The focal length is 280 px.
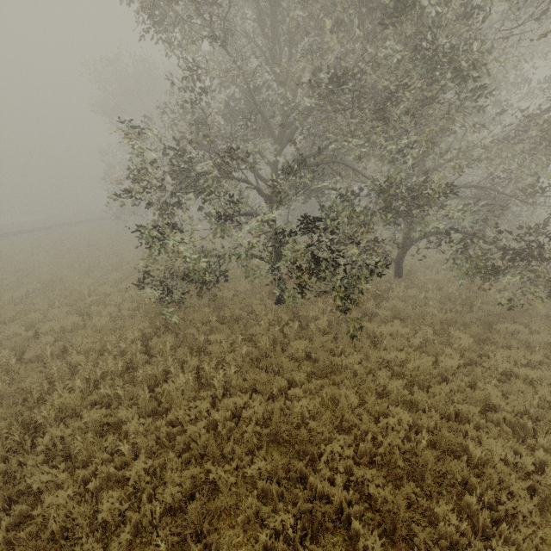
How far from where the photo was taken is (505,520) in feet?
14.2

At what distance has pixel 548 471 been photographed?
472 centimetres

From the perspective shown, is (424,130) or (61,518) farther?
(424,130)

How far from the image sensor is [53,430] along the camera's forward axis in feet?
20.3

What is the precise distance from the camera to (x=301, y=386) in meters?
7.47

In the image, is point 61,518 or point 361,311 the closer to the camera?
point 61,518

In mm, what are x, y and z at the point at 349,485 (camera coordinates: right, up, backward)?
(1342, -3838, -5023)

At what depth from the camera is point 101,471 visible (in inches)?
206

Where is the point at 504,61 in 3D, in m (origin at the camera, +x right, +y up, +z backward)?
(4.73, 4.41, -5.68)

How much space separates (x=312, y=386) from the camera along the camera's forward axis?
23.4 feet

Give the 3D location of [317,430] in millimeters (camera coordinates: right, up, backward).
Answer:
(883, -3267, -5824)

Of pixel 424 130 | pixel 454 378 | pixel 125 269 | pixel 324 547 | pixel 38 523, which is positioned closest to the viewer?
pixel 324 547

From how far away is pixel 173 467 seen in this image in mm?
4844

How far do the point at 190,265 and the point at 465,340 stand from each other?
8108 millimetres

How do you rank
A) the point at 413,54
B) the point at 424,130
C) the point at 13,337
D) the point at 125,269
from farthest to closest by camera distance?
the point at 125,269
the point at 13,337
the point at 424,130
the point at 413,54

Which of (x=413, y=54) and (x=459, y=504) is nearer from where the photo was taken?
(x=459, y=504)

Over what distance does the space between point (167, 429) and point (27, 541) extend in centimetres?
240

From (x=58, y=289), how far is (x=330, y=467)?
631 inches

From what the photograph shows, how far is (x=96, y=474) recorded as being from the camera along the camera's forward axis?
5.36 meters

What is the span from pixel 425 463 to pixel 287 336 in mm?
5384

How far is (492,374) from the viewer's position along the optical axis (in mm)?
7324

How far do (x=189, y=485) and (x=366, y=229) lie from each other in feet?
26.8
